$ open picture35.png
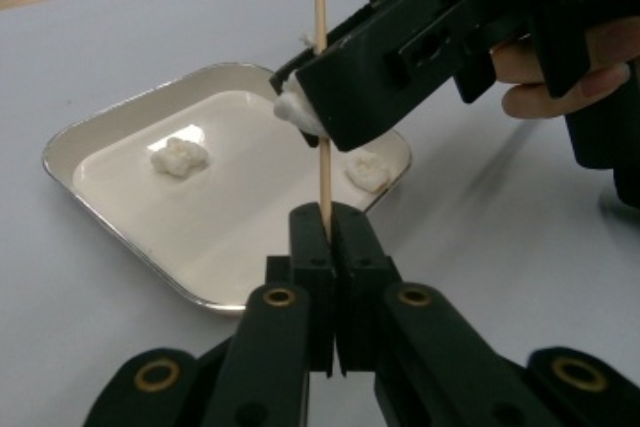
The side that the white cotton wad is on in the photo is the left.
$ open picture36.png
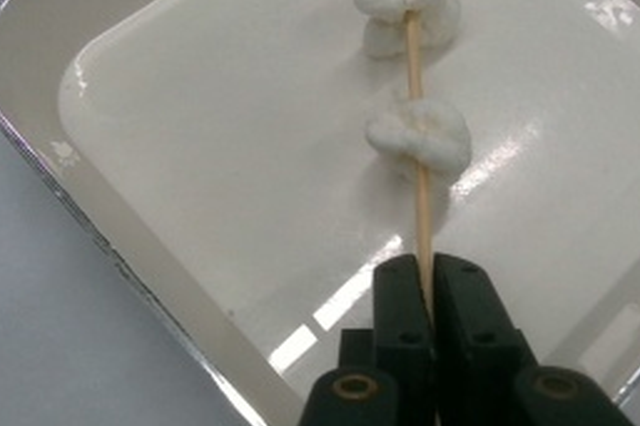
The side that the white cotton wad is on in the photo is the right.
